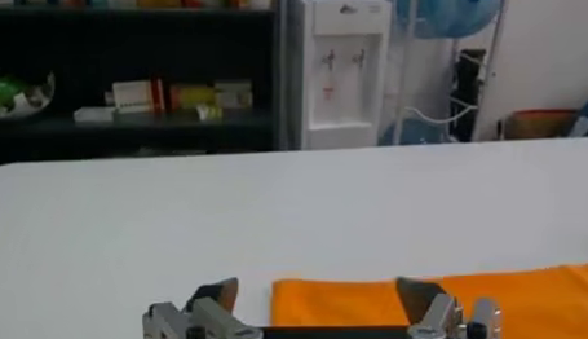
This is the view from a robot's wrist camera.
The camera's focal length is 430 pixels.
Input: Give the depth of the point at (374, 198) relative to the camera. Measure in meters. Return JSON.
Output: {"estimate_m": 0.44}
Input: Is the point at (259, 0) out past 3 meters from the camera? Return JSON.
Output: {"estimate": false}
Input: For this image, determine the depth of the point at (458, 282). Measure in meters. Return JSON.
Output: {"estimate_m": 0.33}
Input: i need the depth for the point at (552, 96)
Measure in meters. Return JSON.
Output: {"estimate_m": 2.11}
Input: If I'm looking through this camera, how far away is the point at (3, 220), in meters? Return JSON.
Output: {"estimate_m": 0.40}
